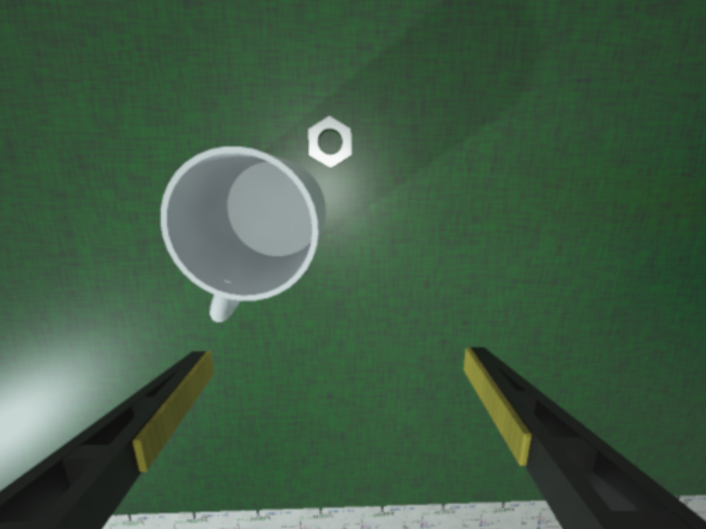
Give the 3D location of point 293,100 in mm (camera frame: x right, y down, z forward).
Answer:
(-47, -131, 259)

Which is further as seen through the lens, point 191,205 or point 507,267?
point 507,267

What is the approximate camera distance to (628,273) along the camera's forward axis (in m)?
0.308

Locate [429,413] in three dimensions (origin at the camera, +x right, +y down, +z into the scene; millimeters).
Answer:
(81, 158, 342)

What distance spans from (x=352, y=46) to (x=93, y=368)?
14.73 inches

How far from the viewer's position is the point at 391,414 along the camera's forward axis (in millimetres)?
341

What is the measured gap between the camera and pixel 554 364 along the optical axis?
1.087 feet

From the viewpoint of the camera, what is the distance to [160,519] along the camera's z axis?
4.769 feet

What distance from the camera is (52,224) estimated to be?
27.8cm

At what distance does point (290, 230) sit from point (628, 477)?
25.7 cm

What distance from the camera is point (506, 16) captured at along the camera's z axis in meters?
0.249

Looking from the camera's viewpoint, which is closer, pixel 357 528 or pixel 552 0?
pixel 552 0

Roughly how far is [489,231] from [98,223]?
0.342m

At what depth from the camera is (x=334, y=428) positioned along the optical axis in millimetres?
343

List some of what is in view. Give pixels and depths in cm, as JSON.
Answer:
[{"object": "nut", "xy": [325, 126], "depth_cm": 24.9}, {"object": "mug", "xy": [241, 224], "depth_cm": 28.0}]

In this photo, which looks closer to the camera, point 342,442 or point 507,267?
point 507,267

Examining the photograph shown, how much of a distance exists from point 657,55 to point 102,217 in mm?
476

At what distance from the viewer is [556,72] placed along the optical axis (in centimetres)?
26.0
